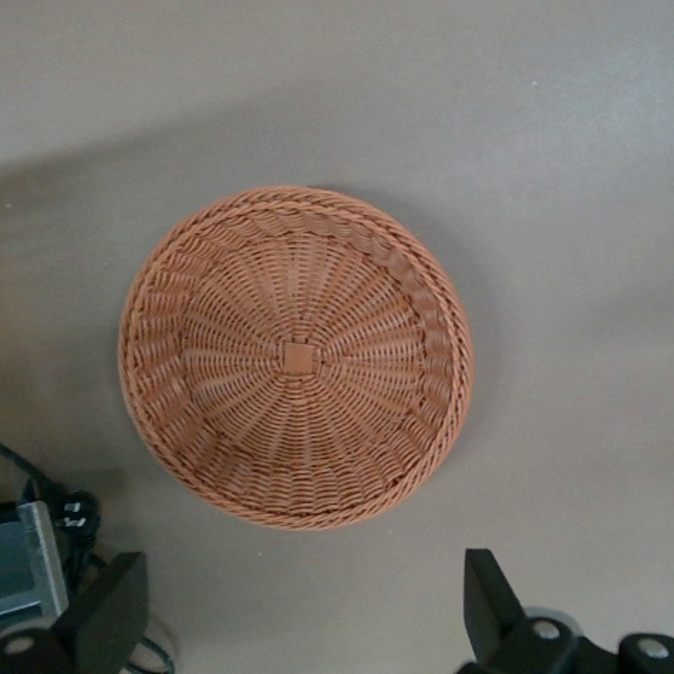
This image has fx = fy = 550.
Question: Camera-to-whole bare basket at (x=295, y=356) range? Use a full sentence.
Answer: From the lens, the whole bare basket at (x=295, y=356) is about 498 mm away.

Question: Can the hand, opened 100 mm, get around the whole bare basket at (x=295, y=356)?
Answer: No

